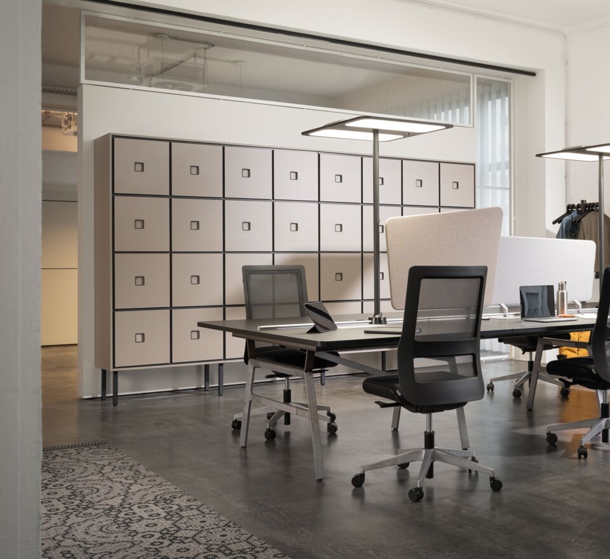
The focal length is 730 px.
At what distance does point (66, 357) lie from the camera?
8.74 meters

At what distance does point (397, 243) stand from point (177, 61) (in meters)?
3.05

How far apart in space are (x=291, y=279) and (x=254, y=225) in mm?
1322

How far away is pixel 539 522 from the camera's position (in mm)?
2918

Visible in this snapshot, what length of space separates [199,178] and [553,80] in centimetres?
460

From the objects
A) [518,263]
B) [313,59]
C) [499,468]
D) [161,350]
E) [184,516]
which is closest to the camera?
[184,516]

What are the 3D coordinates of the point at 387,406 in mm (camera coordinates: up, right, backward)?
(-572, 374, -3277)

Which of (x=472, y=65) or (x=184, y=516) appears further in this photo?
(x=472, y=65)

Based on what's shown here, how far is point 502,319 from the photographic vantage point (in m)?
4.46

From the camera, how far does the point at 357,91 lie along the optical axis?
7.36 meters

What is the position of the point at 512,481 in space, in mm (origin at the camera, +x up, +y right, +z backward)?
(-974, 1001, -3506)

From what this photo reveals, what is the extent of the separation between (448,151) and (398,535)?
18.7 ft

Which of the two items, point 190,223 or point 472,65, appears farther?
point 472,65

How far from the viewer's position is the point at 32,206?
4.42ft

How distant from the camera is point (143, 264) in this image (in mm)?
5785

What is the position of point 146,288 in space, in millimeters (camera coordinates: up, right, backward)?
(-68, -1263, -5785)

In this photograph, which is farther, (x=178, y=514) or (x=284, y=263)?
(x=284, y=263)

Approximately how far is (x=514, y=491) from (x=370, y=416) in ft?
5.85

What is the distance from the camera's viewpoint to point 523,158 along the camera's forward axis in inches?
332

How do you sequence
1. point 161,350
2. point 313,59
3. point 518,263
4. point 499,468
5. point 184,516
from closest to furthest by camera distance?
point 184,516, point 499,468, point 518,263, point 161,350, point 313,59

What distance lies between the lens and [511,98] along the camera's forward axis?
851cm

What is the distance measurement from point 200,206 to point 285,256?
0.89m

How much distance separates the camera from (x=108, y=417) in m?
5.16
